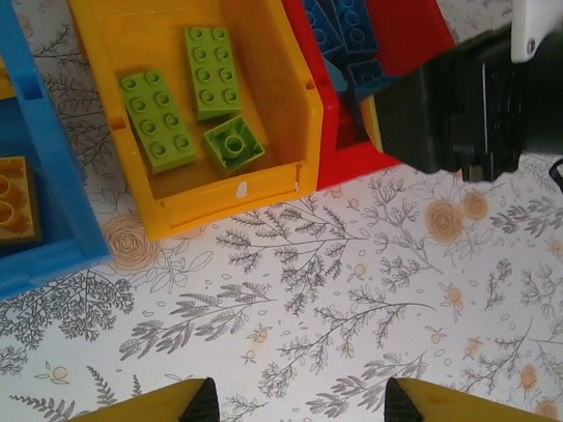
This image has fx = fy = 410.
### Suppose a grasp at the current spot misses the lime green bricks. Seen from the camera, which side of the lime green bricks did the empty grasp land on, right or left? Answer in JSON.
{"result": "right"}

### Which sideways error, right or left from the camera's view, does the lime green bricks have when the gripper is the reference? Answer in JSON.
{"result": "left"}

